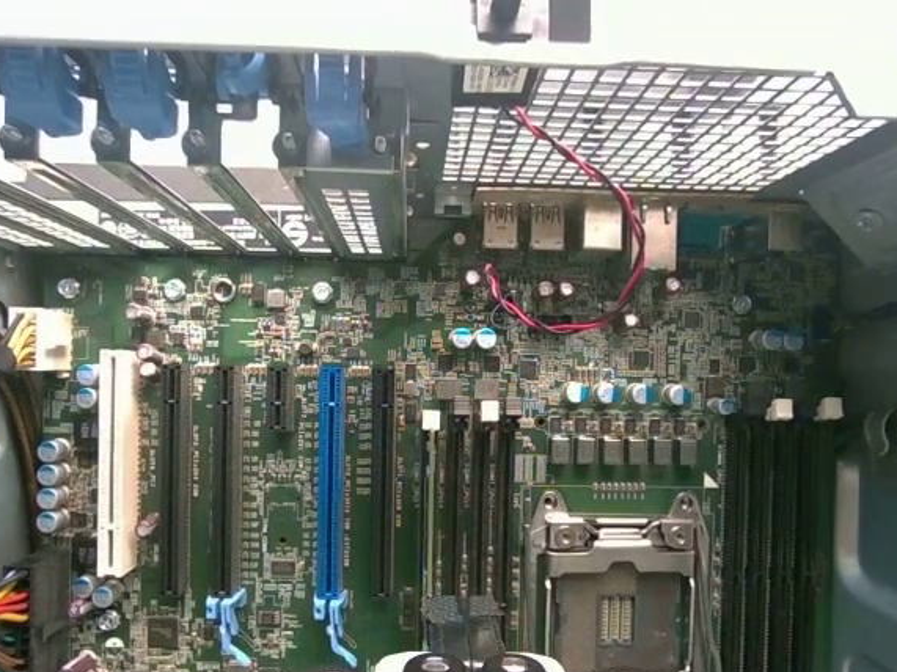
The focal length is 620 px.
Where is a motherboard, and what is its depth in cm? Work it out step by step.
Pixel: (354, 462)
Edges: (48, 506), (726, 458)
Size in the image = √((726 - 48)² + (506 - 458)²) = 680 px
True size ≈ 27.5 cm
Depth = focal length · true size / size in the image = 620 · 27.5 / 680 = 25.1 cm
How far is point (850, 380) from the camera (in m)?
0.251
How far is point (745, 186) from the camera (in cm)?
21.4
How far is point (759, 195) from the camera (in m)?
0.222
